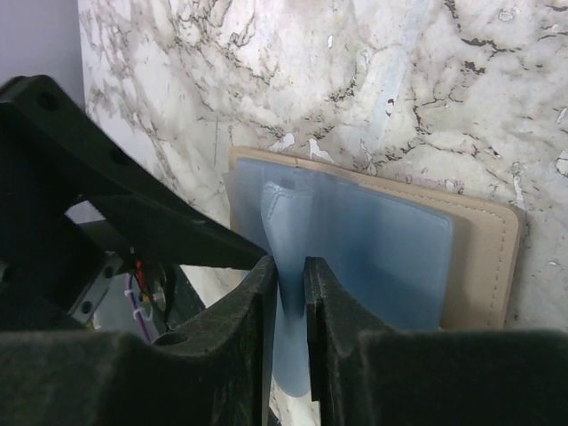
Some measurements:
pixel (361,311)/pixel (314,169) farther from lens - pixel (314,169)
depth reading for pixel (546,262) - 10 centimetres
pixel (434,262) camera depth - 12 centimetres
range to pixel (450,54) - 11 centimetres
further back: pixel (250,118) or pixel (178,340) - pixel (250,118)
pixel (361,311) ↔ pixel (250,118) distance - 15 centimetres
